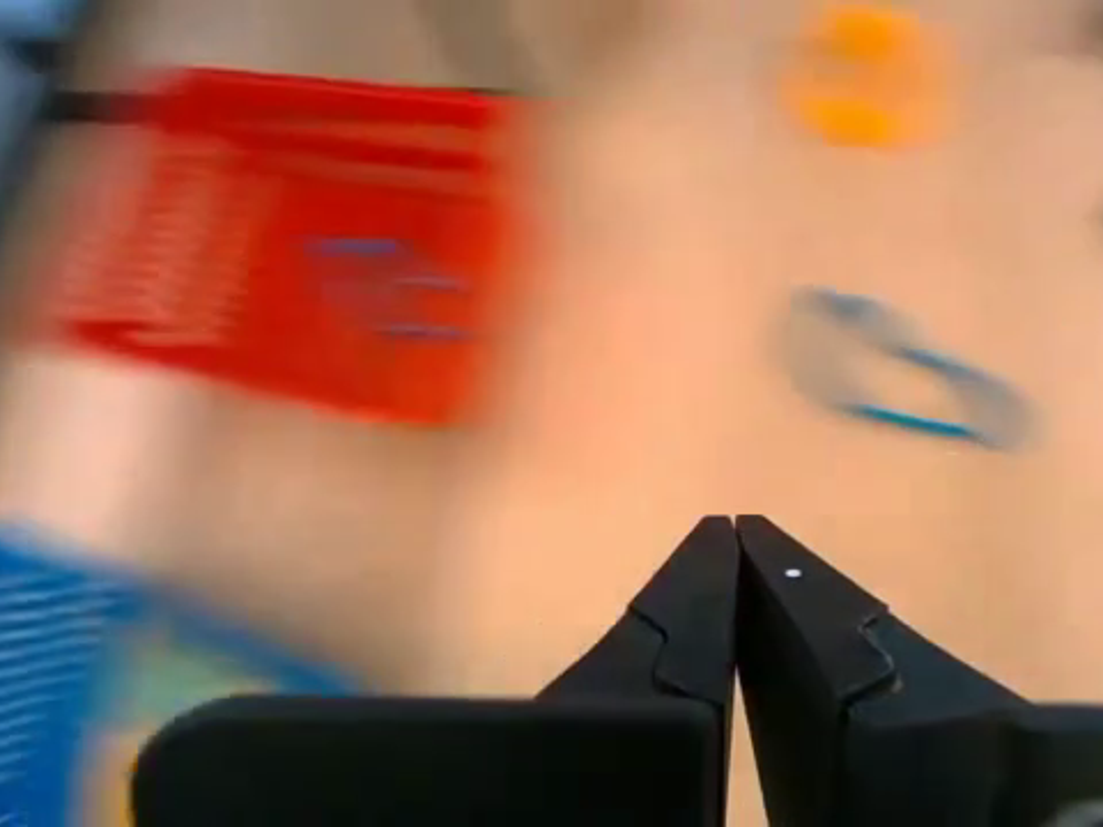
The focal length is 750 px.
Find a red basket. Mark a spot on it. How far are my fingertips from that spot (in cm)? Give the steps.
Where the fingertips would meet: pixel (728, 551), depth ≈ 11.0 cm
Red basket: pixel (281, 263), depth ≈ 29.9 cm
Forward = object depth - fingertip depth = 29.9 - 11.0 = 18.9 cm
Right of the fingertips ≈ -16.3 cm
Down from the fingertips ≈ -8.3 cm
Straight-line distance = sqrt(forward^2 + right^2 + down^2) = sqrt(18.9^2 + (-16.3)^2 + (-8.3)^2) = 26.3 cm
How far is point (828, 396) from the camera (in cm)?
25.3
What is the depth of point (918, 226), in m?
0.264
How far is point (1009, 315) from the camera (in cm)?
25.1
